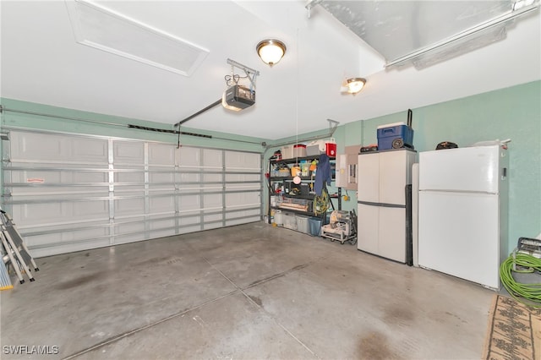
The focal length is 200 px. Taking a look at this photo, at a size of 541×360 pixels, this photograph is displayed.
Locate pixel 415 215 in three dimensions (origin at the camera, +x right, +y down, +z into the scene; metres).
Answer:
(2.38, 0.59, 3.26)

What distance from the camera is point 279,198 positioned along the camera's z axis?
6.44 meters

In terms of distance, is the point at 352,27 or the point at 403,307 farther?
the point at 403,307

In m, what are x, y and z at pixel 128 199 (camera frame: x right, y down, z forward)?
(-3.30, 0.46, 4.59)

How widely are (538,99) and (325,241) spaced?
4.00 metres

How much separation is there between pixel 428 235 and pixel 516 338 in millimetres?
1465

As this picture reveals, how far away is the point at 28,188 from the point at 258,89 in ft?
14.9

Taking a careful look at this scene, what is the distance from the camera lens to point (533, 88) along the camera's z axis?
2785mm

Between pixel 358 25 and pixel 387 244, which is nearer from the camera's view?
pixel 358 25

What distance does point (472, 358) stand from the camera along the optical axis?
62.0 inches

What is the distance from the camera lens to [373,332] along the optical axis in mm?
1855

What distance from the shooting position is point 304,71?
2.54m

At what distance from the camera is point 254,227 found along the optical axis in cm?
603

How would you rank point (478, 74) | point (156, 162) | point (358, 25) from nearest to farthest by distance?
point (358, 25) → point (478, 74) → point (156, 162)

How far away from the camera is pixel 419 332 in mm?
1855

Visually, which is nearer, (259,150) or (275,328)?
(275,328)

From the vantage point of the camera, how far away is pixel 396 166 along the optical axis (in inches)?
136

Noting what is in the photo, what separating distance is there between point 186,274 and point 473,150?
4.46 meters

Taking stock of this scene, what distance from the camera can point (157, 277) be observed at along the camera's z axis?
9.54 ft

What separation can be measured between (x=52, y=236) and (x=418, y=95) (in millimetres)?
7106

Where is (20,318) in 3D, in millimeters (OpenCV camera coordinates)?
(-2574, 1424, 2043)

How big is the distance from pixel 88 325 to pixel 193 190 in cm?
372

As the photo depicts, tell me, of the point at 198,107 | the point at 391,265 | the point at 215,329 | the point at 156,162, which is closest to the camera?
the point at 215,329
